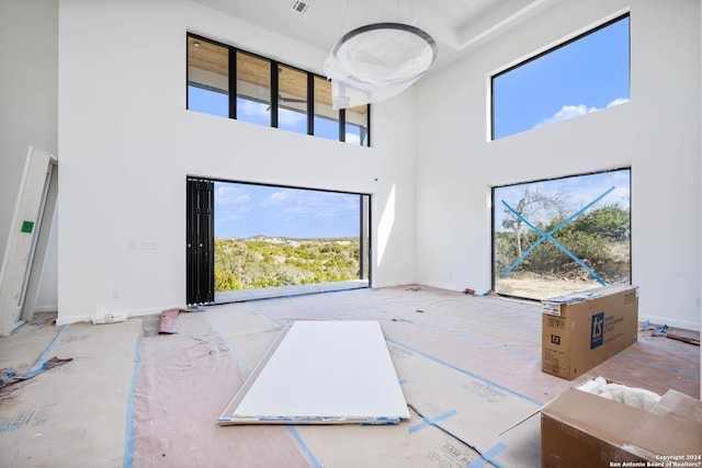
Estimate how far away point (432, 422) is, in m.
1.724
